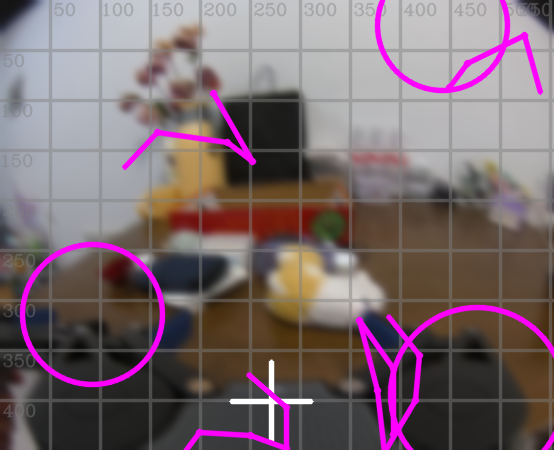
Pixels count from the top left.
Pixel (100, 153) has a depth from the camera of 944 millimetres.
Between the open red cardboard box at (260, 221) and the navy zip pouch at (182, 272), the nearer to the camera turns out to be the navy zip pouch.
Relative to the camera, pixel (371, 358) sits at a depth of 211 millimetres.
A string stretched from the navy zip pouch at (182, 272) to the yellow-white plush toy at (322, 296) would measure 170 millimetres.
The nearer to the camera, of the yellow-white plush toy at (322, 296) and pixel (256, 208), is the yellow-white plush toy at (322, 296).
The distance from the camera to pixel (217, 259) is 317 millimetres.
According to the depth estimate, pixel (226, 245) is 368 millimetres from the camera.
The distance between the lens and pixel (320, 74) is 681 millimetres.
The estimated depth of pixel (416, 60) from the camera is 584 millimetres.
